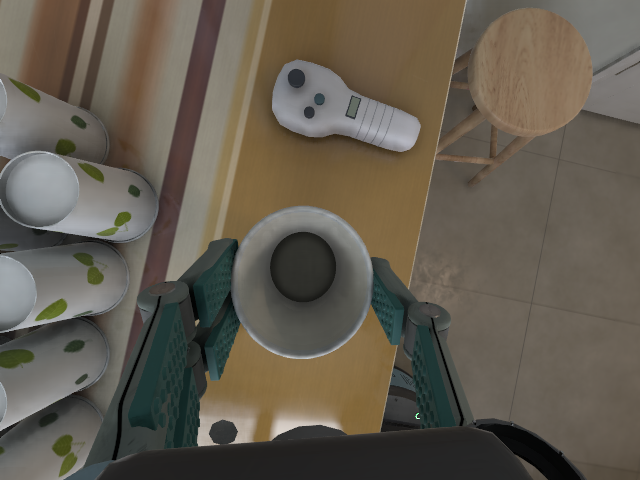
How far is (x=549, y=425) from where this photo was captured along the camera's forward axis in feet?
3.518

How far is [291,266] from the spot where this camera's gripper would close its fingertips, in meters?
0.066

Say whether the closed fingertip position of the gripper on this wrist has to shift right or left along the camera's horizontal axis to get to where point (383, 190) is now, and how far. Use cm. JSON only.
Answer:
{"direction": "right", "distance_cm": 7.4}

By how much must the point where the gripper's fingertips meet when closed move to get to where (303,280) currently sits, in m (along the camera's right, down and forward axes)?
(-0.004, 0.006, 0.065)

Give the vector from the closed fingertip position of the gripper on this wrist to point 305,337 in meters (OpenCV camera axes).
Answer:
(0.000, 0.028, 0.010)

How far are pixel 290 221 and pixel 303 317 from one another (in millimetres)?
63

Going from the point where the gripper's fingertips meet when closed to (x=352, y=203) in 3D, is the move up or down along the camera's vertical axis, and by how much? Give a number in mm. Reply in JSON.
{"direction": "up", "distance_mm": 62}

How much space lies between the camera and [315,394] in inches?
10.44

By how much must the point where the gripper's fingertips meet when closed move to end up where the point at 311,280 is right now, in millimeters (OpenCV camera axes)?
(2, 6, 66)

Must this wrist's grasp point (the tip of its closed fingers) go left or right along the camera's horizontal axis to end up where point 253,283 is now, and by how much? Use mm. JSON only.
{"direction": "left", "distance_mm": 30}

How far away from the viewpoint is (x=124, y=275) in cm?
25.0

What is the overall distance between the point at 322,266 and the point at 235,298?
0.086 m

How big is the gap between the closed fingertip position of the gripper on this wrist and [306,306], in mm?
61

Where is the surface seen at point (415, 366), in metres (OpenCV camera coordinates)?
(0.031, 0.042, 0.086)

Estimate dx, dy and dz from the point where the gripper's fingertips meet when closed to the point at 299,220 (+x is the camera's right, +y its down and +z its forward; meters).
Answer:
(-0.003, -0.036, 0.018)

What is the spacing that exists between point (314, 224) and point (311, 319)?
0.193ft

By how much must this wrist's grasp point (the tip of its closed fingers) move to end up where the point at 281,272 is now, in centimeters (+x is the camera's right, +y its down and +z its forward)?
(-2.0, 0.0, 6.4)

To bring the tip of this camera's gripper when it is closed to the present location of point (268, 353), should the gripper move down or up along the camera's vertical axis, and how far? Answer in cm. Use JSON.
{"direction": "down", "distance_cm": 8.9}

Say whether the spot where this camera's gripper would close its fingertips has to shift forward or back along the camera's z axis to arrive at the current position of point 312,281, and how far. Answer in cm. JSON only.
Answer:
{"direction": "forward", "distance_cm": 6.6}

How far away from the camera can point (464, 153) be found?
1.056 m
